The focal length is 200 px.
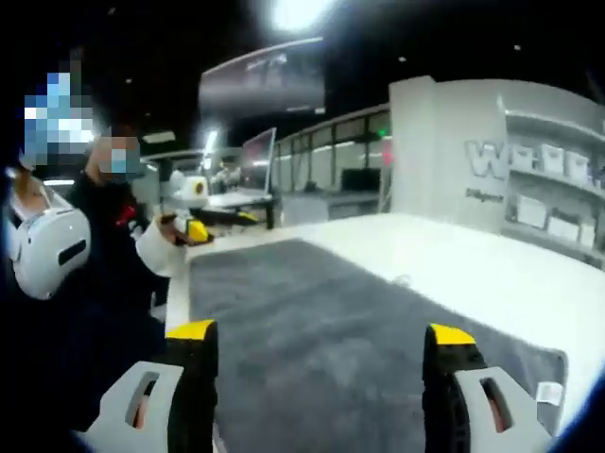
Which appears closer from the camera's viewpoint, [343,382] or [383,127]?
[343,382]

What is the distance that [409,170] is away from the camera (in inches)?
96.21

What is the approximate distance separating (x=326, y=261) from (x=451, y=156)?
2.599 meters

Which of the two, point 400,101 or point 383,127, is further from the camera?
point 383,127

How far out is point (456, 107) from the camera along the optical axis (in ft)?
5.709

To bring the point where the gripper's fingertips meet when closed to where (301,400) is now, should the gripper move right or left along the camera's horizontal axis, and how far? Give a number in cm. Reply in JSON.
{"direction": "left", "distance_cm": 2.4}

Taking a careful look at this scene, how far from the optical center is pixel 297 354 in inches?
7.49

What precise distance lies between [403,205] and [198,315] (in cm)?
285.4

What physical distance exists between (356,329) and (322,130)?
4.987 m

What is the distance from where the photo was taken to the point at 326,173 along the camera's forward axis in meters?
4.616

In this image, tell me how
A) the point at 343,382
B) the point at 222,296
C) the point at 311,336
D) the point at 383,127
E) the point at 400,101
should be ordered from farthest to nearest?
the point at 383,127
the point at 400,101
the point at 222,296
the point at 311,336
the point at 343,382

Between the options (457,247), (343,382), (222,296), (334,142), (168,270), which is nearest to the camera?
(343,382)

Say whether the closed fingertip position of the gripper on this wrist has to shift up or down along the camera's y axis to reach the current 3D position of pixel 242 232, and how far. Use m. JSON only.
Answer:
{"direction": "up", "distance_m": 0.064}

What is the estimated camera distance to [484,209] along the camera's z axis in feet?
5.974

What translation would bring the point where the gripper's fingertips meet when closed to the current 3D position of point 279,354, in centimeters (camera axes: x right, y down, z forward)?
(-5.0, 7.5, 6.1)

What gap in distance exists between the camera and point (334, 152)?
431.5 centimetres

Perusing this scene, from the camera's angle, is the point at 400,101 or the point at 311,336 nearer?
the point at 311,336

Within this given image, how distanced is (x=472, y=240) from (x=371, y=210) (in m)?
2.208

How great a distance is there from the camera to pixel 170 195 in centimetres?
32.4

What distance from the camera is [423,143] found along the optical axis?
2.203 meters

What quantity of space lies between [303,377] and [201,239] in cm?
24.0

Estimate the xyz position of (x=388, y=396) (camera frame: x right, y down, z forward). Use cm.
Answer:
(6.6, 14.8, 12.9)

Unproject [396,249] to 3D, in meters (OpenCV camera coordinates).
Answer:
(0.226, 0.041, 0.527)

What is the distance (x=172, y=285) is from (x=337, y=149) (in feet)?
14.666

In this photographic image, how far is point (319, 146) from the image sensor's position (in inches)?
181.81

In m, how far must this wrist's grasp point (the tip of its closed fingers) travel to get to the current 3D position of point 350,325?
0.131

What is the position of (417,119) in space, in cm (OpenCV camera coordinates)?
(139.4, -158.4, 214.9)
